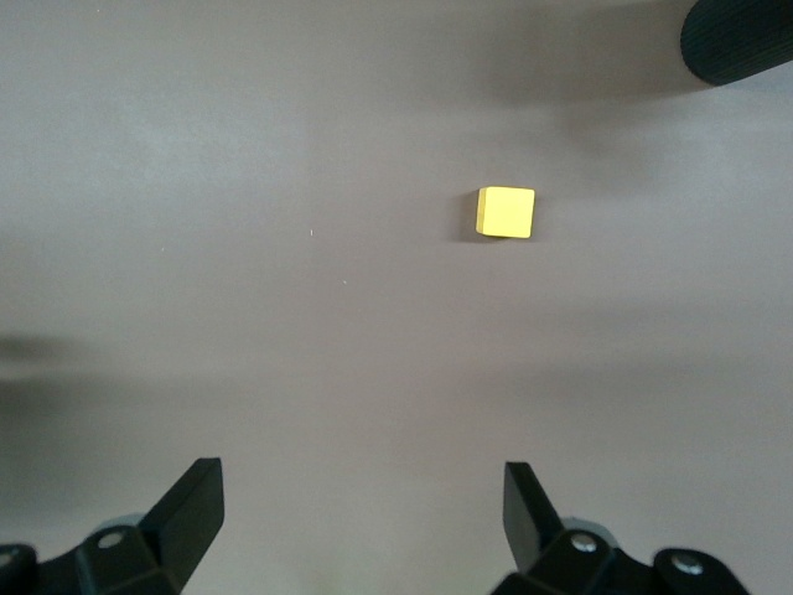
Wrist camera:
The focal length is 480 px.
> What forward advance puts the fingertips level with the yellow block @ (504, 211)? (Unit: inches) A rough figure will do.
13
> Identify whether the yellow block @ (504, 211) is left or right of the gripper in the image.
right
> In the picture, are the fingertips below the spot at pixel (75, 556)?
no
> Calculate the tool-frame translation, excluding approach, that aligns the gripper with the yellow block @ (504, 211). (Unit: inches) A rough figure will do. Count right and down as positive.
5, -4
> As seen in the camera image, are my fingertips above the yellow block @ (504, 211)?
no
